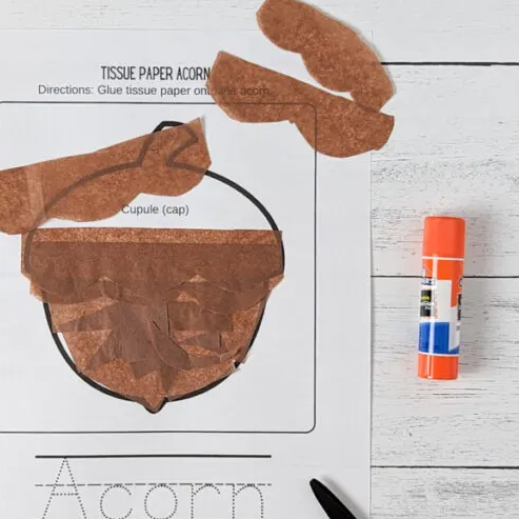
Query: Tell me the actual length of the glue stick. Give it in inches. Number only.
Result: 3.1
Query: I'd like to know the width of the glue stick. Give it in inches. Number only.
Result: 0.8
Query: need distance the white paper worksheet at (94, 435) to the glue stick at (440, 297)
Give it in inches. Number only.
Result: 7.3
